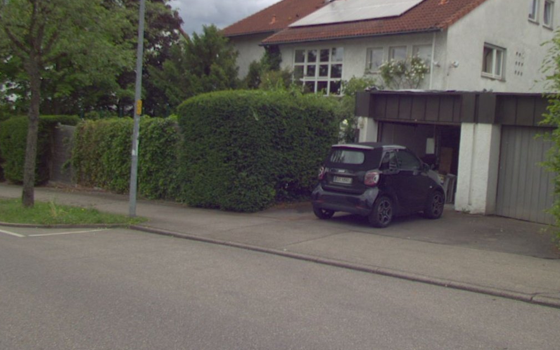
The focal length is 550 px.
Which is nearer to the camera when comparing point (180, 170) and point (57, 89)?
point (180, 170)

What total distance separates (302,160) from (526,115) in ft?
16.7

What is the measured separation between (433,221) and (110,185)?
413 inches

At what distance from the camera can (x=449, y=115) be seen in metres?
13.1

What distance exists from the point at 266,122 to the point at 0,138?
47.0 ft

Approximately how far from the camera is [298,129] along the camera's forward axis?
12730 millimetres

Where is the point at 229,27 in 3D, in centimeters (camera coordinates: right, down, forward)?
(-270, -771, 2950)

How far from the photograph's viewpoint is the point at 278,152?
12586mm

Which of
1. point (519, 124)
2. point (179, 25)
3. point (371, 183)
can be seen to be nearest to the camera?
point (371, 183)

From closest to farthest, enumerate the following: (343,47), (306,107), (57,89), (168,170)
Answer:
(306,107) < (168,170) < (343,47) < (57,89)

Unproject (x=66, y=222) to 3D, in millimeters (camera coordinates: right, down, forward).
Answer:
(-4305, 917, 11585)

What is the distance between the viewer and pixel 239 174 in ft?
40.8

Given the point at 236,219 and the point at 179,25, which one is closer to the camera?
the point at 236,219

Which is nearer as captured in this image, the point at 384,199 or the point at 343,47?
the point at 384,199

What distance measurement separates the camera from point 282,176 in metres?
12.8

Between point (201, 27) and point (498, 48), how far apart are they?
40.7 ft

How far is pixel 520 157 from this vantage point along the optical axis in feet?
39.4

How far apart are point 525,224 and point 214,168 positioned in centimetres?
686

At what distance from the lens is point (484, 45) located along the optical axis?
18.7 m

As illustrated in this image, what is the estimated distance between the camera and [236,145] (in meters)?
12.4

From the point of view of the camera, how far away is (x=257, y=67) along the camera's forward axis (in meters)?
24.0

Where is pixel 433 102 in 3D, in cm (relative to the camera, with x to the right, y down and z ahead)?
(382, -175, 1344)

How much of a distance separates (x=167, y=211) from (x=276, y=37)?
1182 centimetres
